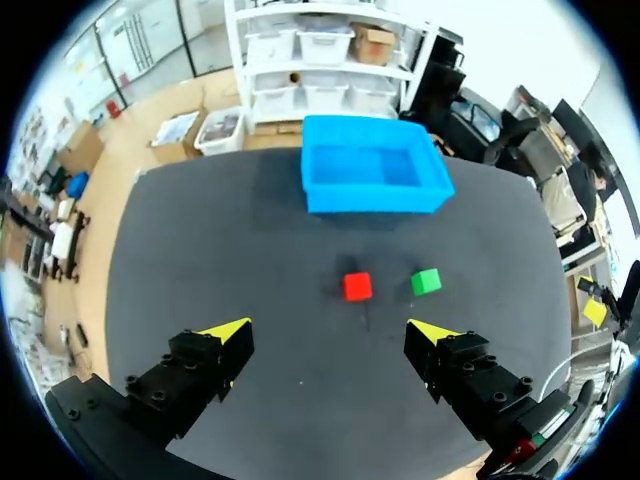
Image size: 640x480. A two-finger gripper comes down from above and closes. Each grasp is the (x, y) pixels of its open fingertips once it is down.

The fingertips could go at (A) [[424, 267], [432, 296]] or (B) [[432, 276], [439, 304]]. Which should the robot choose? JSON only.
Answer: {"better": "A", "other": "finger_hits_object"}

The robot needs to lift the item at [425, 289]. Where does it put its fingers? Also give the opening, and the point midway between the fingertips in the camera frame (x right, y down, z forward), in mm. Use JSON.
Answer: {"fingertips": [[410, 307], [435, 262]], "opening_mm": 85, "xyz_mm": [141, 58, 287]}

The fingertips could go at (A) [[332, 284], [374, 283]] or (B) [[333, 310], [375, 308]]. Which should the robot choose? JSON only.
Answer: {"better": "A", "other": "slips"}

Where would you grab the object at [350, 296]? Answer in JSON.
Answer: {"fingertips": [[335, 291], [373, 286]]}

